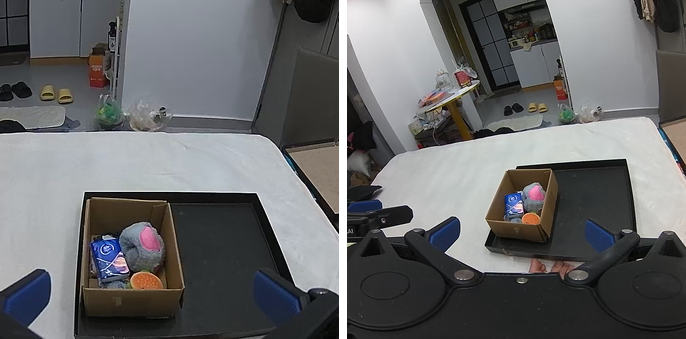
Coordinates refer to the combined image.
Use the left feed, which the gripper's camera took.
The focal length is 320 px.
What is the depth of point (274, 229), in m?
0.64
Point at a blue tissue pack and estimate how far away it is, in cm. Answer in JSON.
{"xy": [109, 259], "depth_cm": 48.2}
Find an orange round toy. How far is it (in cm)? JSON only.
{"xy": [145, 280], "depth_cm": 47.1}
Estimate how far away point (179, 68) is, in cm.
162.1
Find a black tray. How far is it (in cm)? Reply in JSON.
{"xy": [221, 245], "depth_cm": 59.7}
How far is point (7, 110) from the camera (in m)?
1.77
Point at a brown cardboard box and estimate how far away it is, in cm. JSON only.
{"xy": [131, 300], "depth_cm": 42.2}
